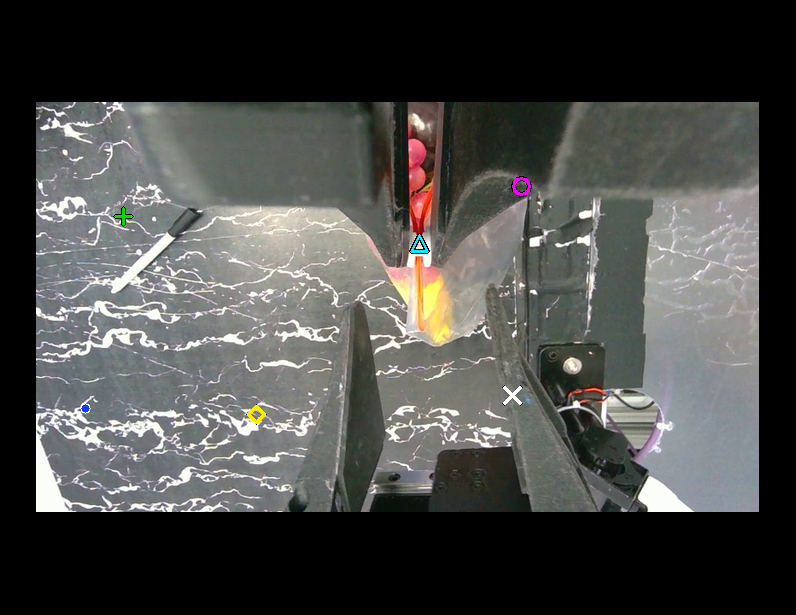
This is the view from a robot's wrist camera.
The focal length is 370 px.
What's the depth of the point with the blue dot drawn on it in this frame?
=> 20.7in.
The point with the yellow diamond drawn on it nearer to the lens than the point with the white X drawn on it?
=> No.
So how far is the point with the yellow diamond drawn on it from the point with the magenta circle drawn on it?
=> 19.6in.
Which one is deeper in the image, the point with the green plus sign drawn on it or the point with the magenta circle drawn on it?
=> The point with the green plus sign drawn on it.
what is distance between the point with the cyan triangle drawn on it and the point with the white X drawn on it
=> 2.5in.
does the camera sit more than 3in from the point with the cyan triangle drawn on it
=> Yes.
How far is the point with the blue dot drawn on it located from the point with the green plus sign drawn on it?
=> 11.6in.
